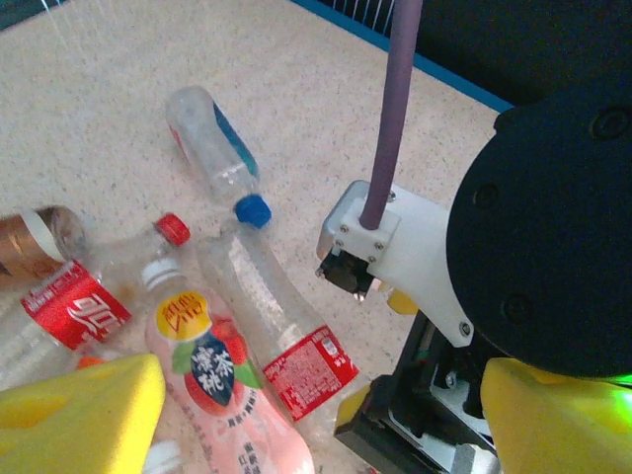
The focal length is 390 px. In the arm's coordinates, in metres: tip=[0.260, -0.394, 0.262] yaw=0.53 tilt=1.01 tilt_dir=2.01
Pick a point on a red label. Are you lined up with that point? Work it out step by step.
Red label: pixel (310, 373)
Spot straight below the gripper: (280, 431)
Error right in the picture ≈ 0.019 m
Error up in the picture ≈ 0.038 m
Picture right, in the arm's axes = (cos(yaw), sin(yaw)) = (cos(0.53), sin(0.53)) = (0.863, 0.506)
Picture up, in the arm's axes = (-sin(yaw), cos(yaw)) = (-0.506, 0.863)
Move = error right × picture right + error up × picture up = 0.019 × (0.863, 0.506) + 0.038 × (-0.506, 0.863) = (-0.003, 0.042) m
Goal = tip + move = (0.260, -0.394) + (-0.003, 0.042) = (0.257, -0.352) m
Length of the move = √((-0.003)² + 0.042²) = 0.042 m
Lined up (within 0.02 m)? 0.042 ≥ 0.02, so no
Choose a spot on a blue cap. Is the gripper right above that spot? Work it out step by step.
Blue cap: pixel (253, 210)
Spot straight below the gripper: (280, 431)
Error right in the picture ≈ -0.035 m
Error up in the picture ≈ 0.183 m
Picture right, in the arm's axes = (cos(yaw), sin(yaw)) = (cos(0.53), sin(0.53)) = (0.863, 0.506)
Picture up, in the arm's axes = (-sin(yaw), cos(yaw)) = (-0.506, 0.863)
Move = error right × picture right + error up × picture up = -0.035 × (0.863, 0.506) + 0.183 × (-0.506, 0.863) = (-0.123, 0.140) m
Goal = tip + move = (0.260, -0.394) + (-0.123, 0.140) = (0.137, -0.254) m
Length of the move = √((-0.123)² + 0.140²) = 0.186 m
Lined up (within 0.02 m)? 0.186 ≥ 0.02, so no
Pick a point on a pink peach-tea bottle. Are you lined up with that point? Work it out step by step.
Pink peach-tea bottle: pixel (213, 385)
Spot straight below the gripper: (280, 431)
Error right in the picture ≈ -0.047 m
Error up in the picture ≈ 0.026 m
Picture right, in the arm's axes = (cos(yaw), sin(yaw)) = (cos(0.53), sin(0.53)) = (0.863, 0.506)
Picture up, in the arm's axes = (-sin(yaw), cos(yaw)) = (-0.506, 0.863)
Move = error right × picture right + error up × picture up = -0.047 × (0.863, 0.506) + 0.026 × (-0.506, 0.863) = (-0.054, -0.001) m
Goal = tip + move = (0.260, -0.394) + (-0.054, -0.001) = (0.206, -0.395) m
Length of the move = √((-0.054)² + (-0.001)²) = 0.054 m
Lined up (within 0.02 m)? 0.054 ≥ 0.02, so no
